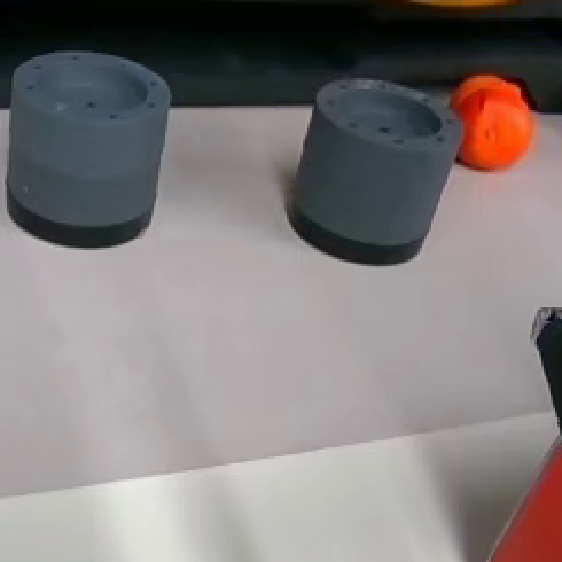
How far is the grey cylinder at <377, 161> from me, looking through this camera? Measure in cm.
approx. 35.3 cm

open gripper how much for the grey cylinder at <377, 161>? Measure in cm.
approx. 5.8 cm

